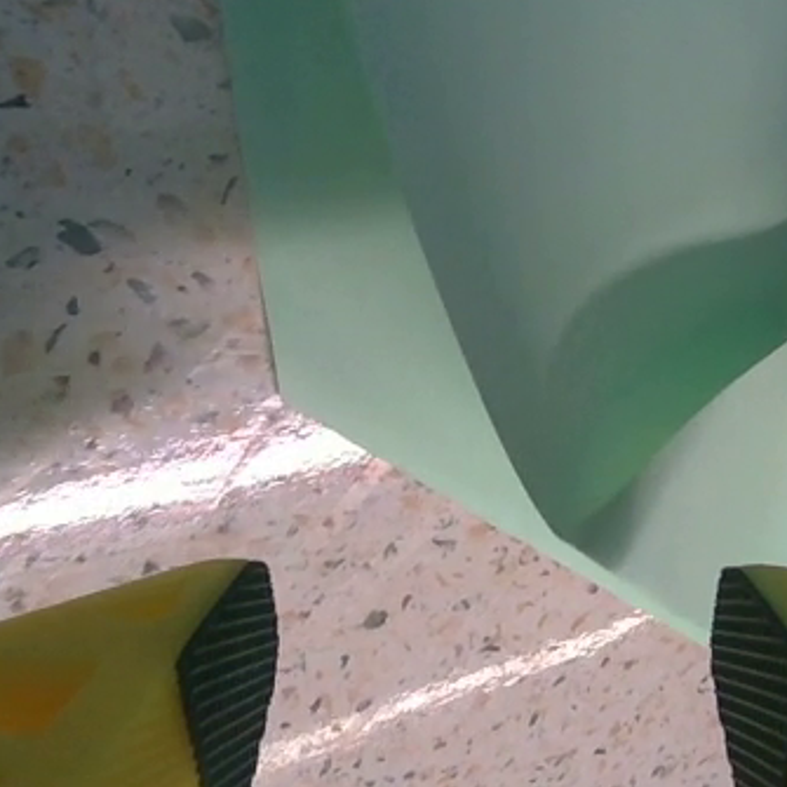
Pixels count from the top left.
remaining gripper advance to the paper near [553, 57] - 5 centimetres.
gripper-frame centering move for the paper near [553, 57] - Right by 1 centimetre, then up by 4 centimetres.
